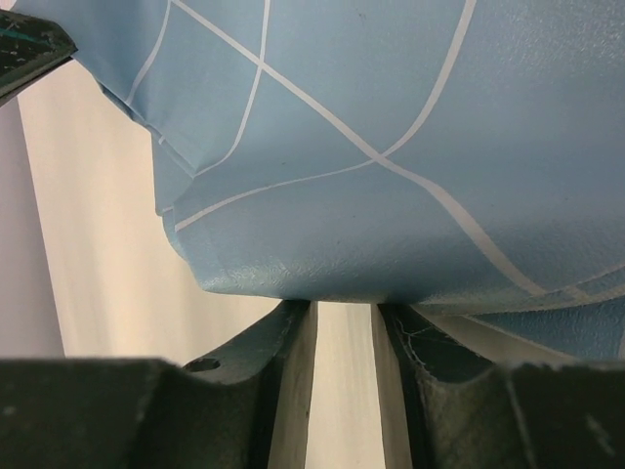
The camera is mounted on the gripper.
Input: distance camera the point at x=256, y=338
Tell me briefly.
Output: The distance from the camera to the point at x=256, y=338 is 9.1 centimetres.
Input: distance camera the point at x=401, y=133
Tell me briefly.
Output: The distance from the camera to the point at x=401, y=133 is 12.7 centimetres.
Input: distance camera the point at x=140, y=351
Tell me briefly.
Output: The distance from the camera to the point at x=140, y=351 is 36.3 centimetres.
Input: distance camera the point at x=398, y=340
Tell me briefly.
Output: The distance from the camera to the point at x=398, y=340 is 8.7 centimetres.
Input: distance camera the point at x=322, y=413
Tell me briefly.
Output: The distance from the camera to the point at x=322, y=413 is 18.7 centimetres.
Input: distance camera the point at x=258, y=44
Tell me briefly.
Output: The distance from the camera to the point at x=258, y=44 is 17.3 centimetres.
